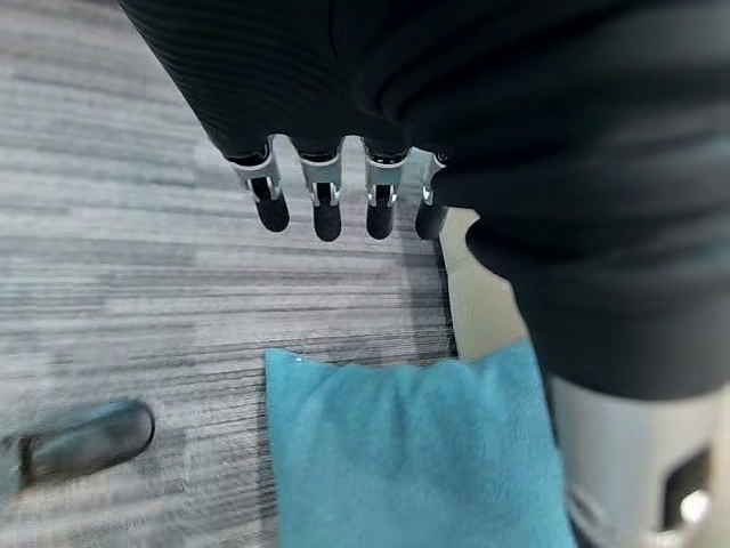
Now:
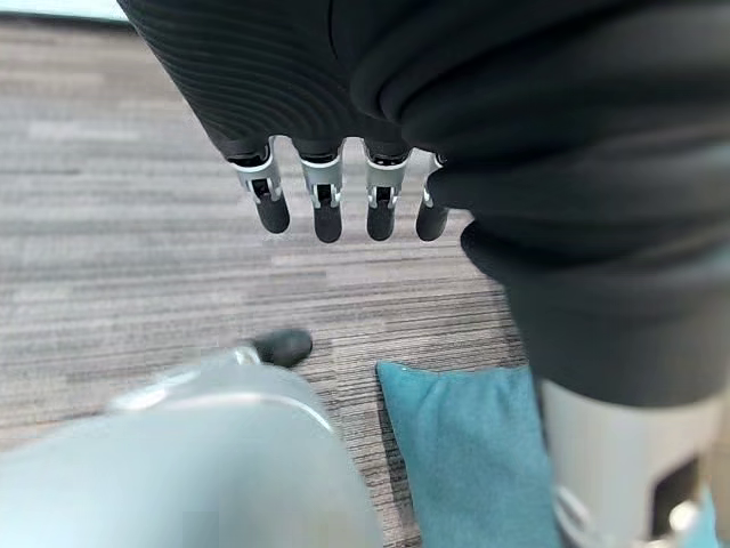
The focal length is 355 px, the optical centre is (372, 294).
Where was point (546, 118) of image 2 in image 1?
on the gripper
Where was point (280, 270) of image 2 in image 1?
[117, 320]
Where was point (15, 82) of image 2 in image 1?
out of view
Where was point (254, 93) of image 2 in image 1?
on the gripper
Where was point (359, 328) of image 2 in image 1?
[231, 409]
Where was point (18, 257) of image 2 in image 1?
out of view
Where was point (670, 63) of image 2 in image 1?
on the gripper
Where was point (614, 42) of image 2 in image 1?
on the gripper
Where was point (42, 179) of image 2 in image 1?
out of view
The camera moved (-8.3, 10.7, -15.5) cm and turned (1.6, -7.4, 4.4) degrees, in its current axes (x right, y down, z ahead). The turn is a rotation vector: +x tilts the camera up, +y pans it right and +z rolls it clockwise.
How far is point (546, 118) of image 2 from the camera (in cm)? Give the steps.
Match in image 1: it moves with the camera, so can't triangulate
Depth ≈ 4.9 cm
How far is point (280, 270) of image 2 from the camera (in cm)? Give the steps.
Match in image 1: (117, 320)
Lens distortion: small
Corrected for the turn = (117, 320) rotated by (-1.6, 7.4, -4.4) degrees = (183, 344)
Disparity in x = 183 - 280 = -97 px
Pixels from centre = 183 - 372 = -189 px
Depth = (focal length * move right - pixels from centre * move ahead) / disparity = (355 * (-8.3) - (-189) * (-15.5)) / (-97) = (-2946.5 - 2929.5) / (-97) = -5876 / (-97) = 60.6 cm
